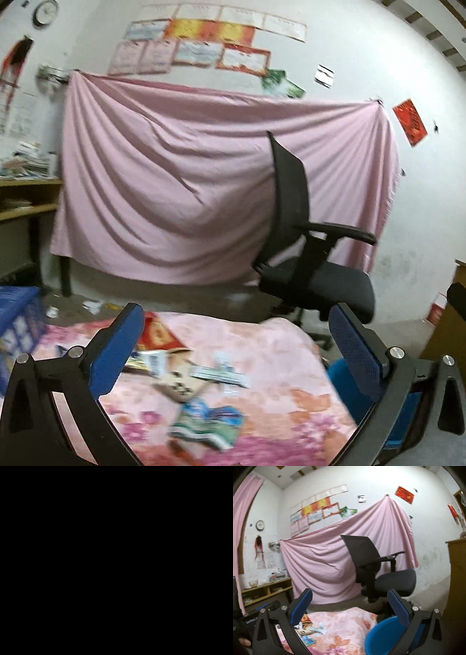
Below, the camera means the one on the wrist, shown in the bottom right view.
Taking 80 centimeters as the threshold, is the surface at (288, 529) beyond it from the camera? Yes.
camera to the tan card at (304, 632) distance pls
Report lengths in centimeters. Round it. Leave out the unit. 25
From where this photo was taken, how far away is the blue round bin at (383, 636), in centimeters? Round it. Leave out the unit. 26
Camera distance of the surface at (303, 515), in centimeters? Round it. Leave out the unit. 122
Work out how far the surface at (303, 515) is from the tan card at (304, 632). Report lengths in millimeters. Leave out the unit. 1557
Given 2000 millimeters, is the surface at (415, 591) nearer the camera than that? Yes.
